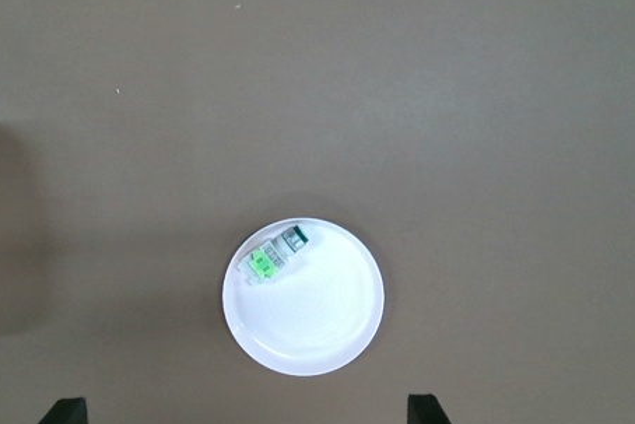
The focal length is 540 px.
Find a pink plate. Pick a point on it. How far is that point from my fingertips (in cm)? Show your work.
Where the fingertips would meet: at (248, 406), depth ≈ 16.4 cm
Pink plate: at (316, 325), depth ≈ 63.4 cm
Ahead = object depth - fingertip depth = 63.4 - 16.4 = 47.0 cm
Right of the fingertips ≈ 4.9 cm
Down from the fingertips ≈ 7.6 cm
Total distance = √(ahead² + right² + down²) = √(47.0² + 4.9² + 7.6²) = 47.9 cm
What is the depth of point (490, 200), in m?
0.61
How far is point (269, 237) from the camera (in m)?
0.61
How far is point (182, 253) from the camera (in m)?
0.64
